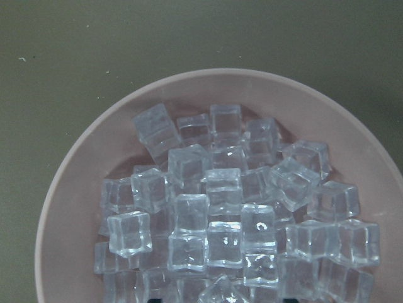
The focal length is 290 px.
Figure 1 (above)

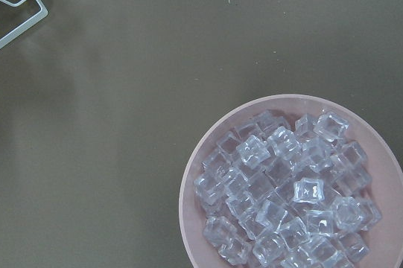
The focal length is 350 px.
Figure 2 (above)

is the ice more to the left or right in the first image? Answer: left
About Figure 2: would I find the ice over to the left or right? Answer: right
